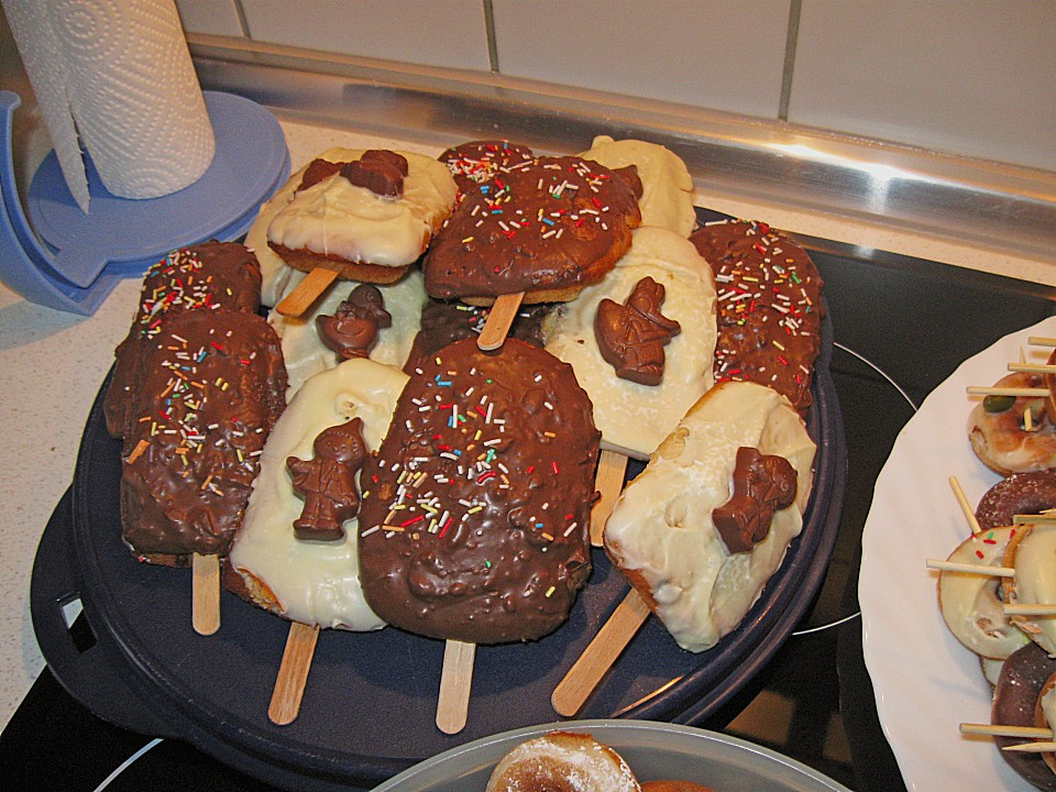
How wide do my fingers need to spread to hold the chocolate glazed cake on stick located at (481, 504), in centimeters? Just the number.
7.8
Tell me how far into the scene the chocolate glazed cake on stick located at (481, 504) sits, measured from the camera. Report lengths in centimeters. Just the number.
48.2
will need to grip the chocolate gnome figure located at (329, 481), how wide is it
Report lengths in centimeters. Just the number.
2.6
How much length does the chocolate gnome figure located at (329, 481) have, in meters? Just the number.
0.041
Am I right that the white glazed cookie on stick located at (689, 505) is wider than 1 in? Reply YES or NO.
YES
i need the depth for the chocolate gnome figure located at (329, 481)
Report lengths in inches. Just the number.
19.3
